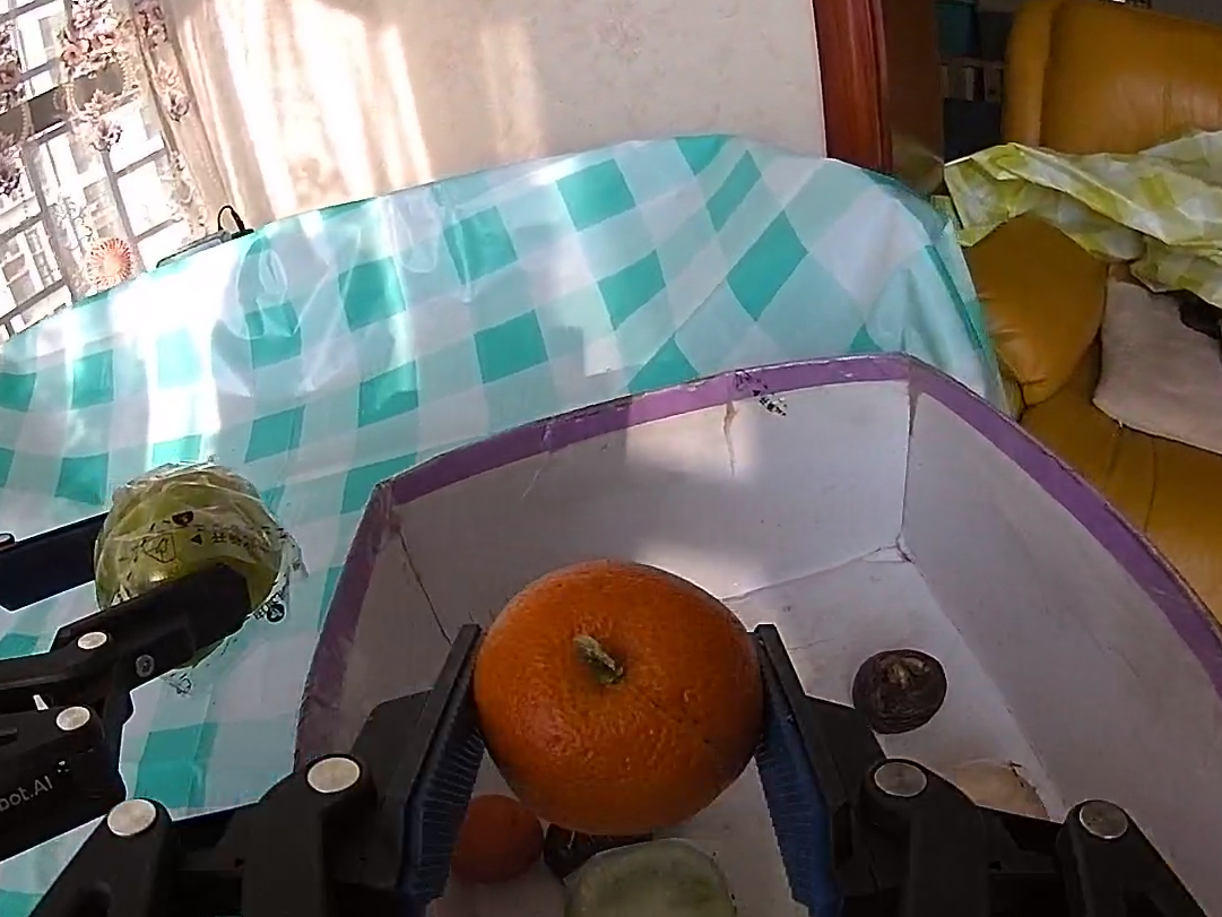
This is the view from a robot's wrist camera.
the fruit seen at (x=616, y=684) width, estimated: 0.04 metres
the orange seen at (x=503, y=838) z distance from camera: 0.23 metres
